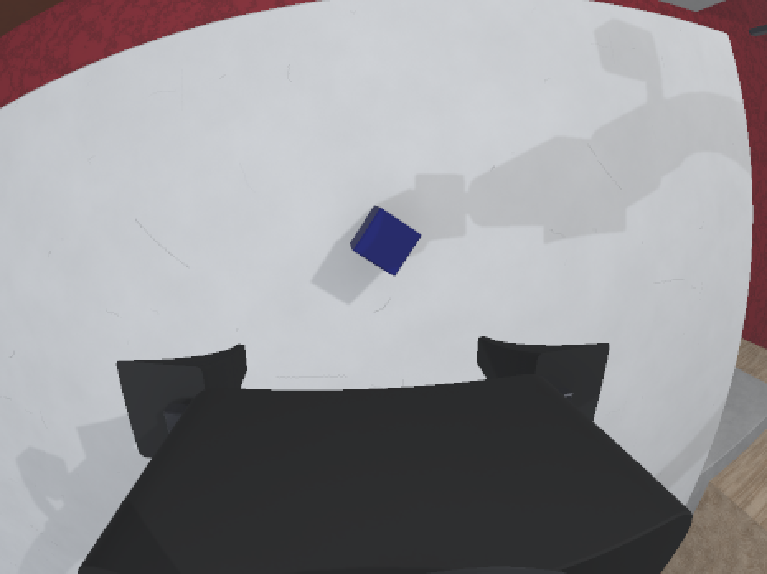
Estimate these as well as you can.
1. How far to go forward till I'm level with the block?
around 3 in
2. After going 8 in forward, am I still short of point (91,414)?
no
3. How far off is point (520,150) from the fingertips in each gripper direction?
right: 5 in, up: 4 in and forward: 4 in
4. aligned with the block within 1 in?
no
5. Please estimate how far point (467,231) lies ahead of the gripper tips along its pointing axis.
around 4 in
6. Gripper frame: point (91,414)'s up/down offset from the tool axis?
down: 4 in
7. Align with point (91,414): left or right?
left
